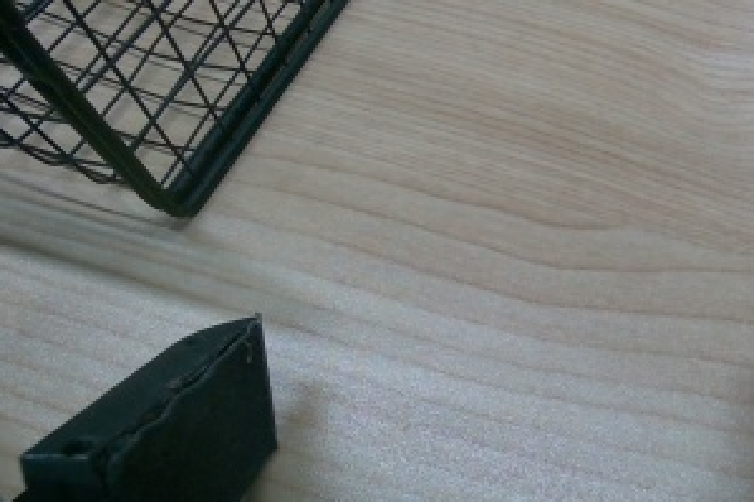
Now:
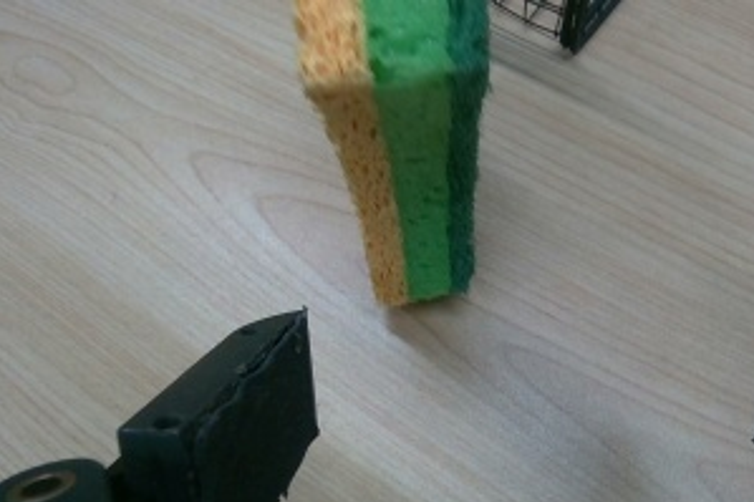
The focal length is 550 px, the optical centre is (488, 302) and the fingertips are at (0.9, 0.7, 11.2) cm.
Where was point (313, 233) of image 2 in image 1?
out of view
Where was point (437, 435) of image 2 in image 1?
out of view
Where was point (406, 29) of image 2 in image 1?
out of view
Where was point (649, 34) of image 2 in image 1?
[316, 153]
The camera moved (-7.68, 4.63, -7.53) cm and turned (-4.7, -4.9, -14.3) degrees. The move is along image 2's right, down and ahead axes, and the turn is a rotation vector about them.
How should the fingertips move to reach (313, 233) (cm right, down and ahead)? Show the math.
Same point in image 1: out of view, so can't triangulate
Depth by eye ≈ 16.6 cm
Right of the camera = (x - centre x) × depth / focal length = (313 - 488) × 16.6 / 550 = -5.3 cm
Down from the camera = (y - centre y) × depth / focal length = (233 - 302) × 16.6 / 550 = -2.1 cm
From the fingertips = (right, down, depth) - fingertips = (-5.3, -2.1, 16.6) - (0.9, 0.7, 11.2) = (-6.2, -2.8, 5.4) cm
Between the fingers? no
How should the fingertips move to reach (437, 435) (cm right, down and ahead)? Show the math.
Same point in image 1: out of view, so can't triangulate
Depth by eye ≈ 14.4 cm
Right of the camera = (x - centre x) × depth / focal length = (437 - 488) × 14.4 / 550 = -1.3 cm
Down from the camera = (y - centre y) × depth / focal length = (435 - 302) × 14.4 / 550 = 3.5 cm
From the fingertips = (right, down, depth) - fingertips = (-1.3, 3.5, 14.4) - (0.9, 0.7, 11.2) = (-2.2, 2.8, 3.2) cm
Between the fingers? no
